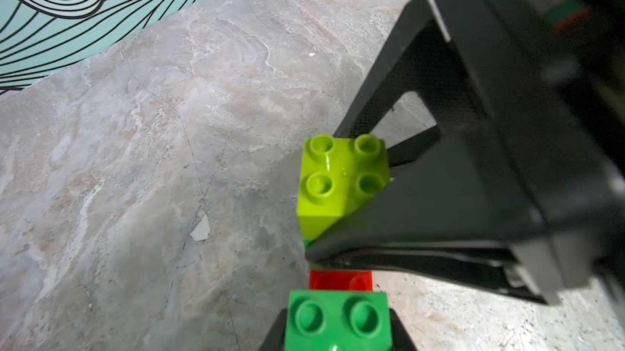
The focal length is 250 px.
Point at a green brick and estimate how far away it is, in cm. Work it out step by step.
Pixel: (337, 335)
Opposite edges: (285, 341), (391, 341)
Apparent size = 391 - 285 = 106 px
Physical size ~ 3.0 cm
Distance = focal length * physical size / apparent size = 250 * 3.0 / 106 = 7.1 cm
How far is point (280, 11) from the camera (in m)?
0.41
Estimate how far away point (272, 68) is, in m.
0.32
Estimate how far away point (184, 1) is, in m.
0.46
